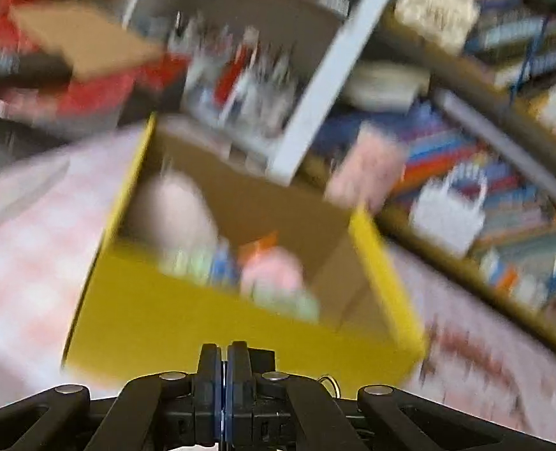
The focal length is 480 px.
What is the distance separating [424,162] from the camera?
82.5cm

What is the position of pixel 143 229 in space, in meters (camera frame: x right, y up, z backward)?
(-0.112, -0.003, -0.388)

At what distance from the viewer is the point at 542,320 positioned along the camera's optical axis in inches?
31.62

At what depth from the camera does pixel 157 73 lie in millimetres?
744

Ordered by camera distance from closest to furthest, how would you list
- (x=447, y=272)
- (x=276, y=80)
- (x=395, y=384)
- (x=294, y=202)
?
(x=395, y=384), (x=294, y=202), (x=447, y=272), (x=276, y=80)

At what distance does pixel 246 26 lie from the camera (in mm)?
1015

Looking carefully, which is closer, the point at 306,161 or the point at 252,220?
the point at 252,220

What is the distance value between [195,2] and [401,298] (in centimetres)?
90.7

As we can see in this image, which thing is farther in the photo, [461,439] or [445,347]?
[445,347]

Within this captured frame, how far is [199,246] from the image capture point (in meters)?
0.399

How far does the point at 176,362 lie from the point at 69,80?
1.629ft

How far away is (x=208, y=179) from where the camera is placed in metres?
0.460

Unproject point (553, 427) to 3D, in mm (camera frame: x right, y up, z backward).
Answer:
(410, -288, -567)

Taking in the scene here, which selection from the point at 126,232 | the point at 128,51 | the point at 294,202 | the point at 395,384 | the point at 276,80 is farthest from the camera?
the point at 276,80

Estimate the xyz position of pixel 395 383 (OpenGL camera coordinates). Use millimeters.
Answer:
(89, -117, -334)

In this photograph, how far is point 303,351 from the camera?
30.4 cm

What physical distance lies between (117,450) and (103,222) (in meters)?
0.419

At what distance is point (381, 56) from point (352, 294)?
0.513 metres

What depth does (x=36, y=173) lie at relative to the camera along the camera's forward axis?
463 millimetres

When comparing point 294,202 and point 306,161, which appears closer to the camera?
point 294,202

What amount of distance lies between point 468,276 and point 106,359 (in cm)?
68.1

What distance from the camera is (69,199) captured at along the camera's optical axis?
45.9 centimetres

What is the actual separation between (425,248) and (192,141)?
50.9 centimetres
